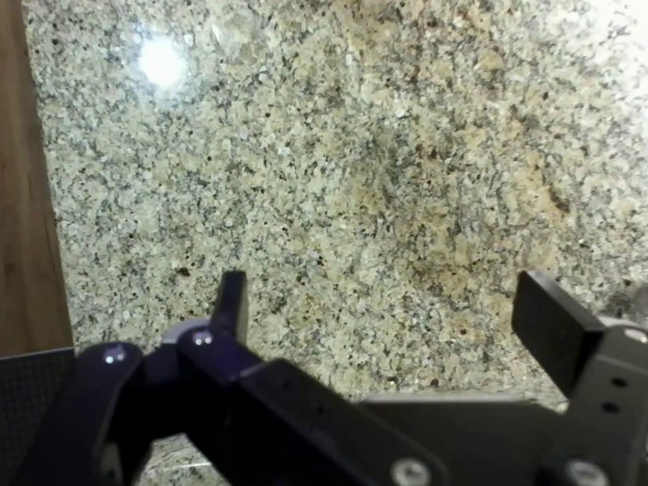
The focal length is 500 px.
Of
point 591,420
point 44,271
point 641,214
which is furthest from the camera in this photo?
point 44,271

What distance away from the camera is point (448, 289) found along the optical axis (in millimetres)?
499

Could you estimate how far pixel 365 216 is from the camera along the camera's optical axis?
501mm

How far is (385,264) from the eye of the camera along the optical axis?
0.500 metres

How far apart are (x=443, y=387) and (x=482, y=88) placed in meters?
0.298

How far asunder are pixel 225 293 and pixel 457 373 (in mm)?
409

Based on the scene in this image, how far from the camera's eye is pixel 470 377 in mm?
498

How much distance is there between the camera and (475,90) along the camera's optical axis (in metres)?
0.501

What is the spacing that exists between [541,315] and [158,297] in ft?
1.390

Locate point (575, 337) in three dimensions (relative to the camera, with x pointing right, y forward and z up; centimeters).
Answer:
(6.5, 13.3, -2.4)

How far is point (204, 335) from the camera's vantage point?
0.377 ft

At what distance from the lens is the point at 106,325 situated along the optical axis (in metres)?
0.502

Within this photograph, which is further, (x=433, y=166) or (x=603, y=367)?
(x=433, y=166)

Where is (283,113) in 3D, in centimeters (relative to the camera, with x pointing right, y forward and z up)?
(-4.2, 50.2, 13.2)

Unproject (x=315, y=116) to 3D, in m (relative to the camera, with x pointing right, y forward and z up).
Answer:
(-0.009, 0.502, 0.128)

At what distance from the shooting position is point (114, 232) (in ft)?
1.648

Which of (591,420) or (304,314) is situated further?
(304,314)

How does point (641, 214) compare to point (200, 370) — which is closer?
point (200, 370)

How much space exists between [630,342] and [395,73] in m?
0.428

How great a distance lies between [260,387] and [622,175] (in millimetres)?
515

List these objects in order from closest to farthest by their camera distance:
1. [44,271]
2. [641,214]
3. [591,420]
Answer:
[591,420] < [641,214] < [44,271]

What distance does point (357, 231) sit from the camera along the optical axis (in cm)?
50.1

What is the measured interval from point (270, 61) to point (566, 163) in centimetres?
31.0
